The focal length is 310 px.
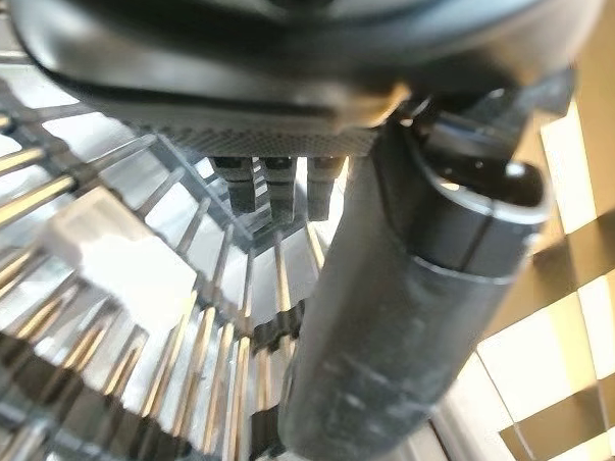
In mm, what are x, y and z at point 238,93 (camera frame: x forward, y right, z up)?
(53, -12, 23)

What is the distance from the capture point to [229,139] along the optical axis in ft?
0.238

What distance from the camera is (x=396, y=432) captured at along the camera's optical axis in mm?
78

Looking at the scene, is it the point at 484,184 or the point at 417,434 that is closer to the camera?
the point at 484,184

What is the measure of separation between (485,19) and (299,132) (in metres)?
0.035

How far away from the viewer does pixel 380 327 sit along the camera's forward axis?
0.205ft

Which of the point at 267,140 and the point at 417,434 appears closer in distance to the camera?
the point at 267,140

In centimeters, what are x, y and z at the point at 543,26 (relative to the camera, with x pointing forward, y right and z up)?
(4.2, 3.2, 2.8)

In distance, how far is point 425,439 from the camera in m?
0.223

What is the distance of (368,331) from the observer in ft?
0.211

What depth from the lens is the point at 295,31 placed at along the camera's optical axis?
43 millimetres

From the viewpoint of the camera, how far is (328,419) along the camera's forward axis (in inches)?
3.20

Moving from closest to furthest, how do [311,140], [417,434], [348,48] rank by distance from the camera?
[348,48]
[311,140]
[417,434]

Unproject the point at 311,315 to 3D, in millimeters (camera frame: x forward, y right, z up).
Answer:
(81, 1, -23)

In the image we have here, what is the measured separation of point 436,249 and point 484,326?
1.02 inches

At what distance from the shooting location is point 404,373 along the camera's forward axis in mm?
67

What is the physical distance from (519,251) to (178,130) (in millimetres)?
70

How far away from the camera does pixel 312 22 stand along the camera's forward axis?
0.138 feet

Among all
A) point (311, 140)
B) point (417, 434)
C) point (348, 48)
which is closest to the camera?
point (348, 48)

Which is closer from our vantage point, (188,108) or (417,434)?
(188,108)

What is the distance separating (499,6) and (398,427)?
0.288 feet

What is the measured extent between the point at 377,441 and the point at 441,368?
0.031 m

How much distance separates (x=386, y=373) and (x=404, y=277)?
2.6cm
